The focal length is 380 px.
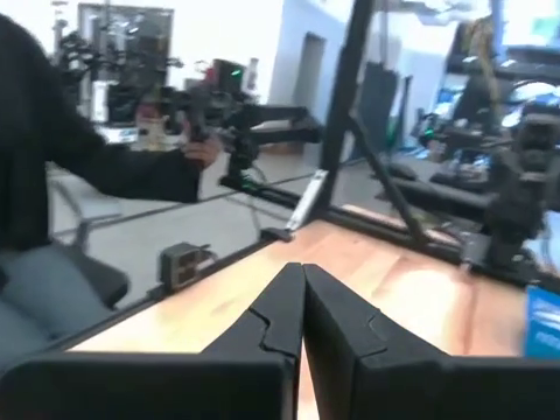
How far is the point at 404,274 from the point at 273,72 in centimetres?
467.9

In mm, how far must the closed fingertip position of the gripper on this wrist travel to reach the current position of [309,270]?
10

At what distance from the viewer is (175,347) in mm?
379

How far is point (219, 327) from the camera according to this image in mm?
423

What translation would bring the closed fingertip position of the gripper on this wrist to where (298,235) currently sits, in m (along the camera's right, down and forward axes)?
(0.026, 0.029, 0.621)

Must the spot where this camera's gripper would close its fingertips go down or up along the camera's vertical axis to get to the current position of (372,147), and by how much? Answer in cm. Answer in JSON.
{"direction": "up", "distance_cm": 14.7}

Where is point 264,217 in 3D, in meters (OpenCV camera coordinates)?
(-0.033, 0.016, 0.794)

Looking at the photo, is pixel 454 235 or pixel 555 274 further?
pixel 454 235

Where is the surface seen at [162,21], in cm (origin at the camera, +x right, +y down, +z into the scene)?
(-134.2, -215.4, 429.6)

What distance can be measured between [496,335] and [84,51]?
4654 millimetres

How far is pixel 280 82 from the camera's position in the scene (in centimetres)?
498.3

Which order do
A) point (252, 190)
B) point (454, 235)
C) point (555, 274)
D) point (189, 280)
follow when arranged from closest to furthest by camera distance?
1. point (189, 280)
2. point (555, 274)
3. point (454, 235)
4. point (252, 190)

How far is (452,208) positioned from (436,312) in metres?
0.56

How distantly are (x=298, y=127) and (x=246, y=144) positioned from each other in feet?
0.45

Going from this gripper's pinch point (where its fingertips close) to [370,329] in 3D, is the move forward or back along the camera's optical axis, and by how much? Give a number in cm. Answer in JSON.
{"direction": "back", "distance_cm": 4.2}

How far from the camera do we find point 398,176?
1.10m

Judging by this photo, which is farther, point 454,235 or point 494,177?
point 454,235

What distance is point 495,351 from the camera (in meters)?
0.47

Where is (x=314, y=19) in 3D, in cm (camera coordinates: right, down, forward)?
(43.9, -244.2, 486.2)

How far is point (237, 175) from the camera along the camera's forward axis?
3.061 ft

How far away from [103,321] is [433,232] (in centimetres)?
66.0

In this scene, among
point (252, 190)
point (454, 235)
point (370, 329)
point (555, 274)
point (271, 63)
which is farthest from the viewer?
point (271, 63)

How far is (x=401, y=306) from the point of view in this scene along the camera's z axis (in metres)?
0.54

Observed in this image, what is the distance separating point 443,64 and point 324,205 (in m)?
3.06

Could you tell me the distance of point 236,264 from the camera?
573mm

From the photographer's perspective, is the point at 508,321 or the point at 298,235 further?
the point at 298,235

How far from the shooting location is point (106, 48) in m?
4.13
